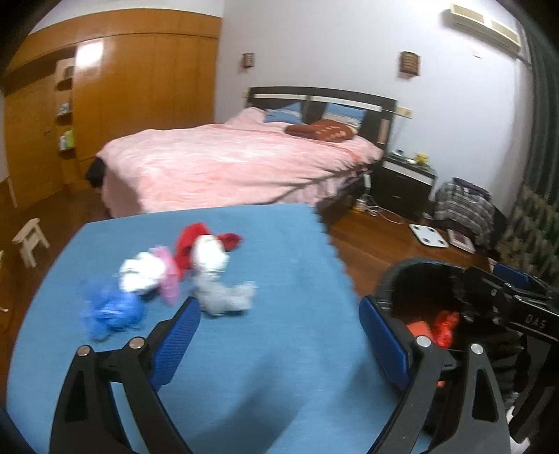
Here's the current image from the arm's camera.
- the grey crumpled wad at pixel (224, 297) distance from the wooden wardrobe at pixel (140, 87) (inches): 126.0
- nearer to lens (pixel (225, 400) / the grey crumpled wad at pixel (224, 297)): pixel (225, 400)
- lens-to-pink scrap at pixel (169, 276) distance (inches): 9.6
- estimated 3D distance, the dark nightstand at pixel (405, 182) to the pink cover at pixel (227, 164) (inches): 59.8
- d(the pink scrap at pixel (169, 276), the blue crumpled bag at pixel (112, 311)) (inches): 3.6
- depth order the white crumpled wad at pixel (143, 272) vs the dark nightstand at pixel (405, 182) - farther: dark nightstand
